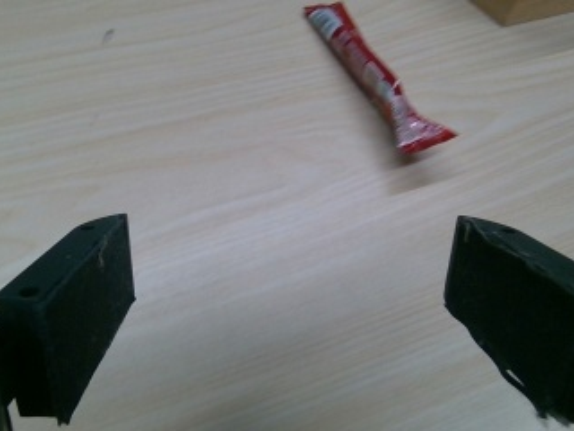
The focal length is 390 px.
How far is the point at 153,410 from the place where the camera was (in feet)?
0.423

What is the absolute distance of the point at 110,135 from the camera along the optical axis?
0.197 metres

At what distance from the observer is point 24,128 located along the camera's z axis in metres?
0.196

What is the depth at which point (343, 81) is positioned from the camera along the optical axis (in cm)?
23.1

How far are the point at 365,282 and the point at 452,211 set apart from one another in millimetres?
58

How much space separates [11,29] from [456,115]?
285mm

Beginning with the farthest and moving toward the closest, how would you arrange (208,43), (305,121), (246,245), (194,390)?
(208,43), (305,121), (246,245), (194,390)

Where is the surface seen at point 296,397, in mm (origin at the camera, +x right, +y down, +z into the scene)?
(3, 64, 137)

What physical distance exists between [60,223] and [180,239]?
0.056 metres

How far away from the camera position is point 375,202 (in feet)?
0.609

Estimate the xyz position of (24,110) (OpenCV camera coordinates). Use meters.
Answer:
(-0.146, -0.058, 0.203)

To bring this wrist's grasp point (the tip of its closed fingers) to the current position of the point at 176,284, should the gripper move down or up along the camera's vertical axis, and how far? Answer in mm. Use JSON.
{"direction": "down", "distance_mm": 21}

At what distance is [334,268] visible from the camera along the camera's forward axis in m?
0.166

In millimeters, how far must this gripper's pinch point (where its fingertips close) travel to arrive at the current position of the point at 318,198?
74

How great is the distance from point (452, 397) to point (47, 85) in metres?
0.254

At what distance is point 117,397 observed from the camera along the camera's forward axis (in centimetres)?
13.0

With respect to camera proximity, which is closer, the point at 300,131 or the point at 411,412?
the point at 411,412

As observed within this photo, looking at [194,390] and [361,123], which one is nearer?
[194,390]

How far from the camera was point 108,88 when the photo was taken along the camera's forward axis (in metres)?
0.217

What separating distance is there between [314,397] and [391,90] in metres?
0.148

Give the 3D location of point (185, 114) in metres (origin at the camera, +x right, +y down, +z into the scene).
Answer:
(-0.056, -0.055, 0.209)

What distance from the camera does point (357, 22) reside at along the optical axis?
26.8cm

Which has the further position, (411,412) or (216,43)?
(216,43)

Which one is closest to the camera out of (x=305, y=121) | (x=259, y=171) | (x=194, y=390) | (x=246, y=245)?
(x=194, y=390)

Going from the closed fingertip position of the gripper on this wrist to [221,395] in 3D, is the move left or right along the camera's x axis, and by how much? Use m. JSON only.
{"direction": "left", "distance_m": 0.023}

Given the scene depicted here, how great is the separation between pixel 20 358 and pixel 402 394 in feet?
0.404

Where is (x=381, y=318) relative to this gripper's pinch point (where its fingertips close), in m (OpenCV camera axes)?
(0.036, 0.033, 0.042)
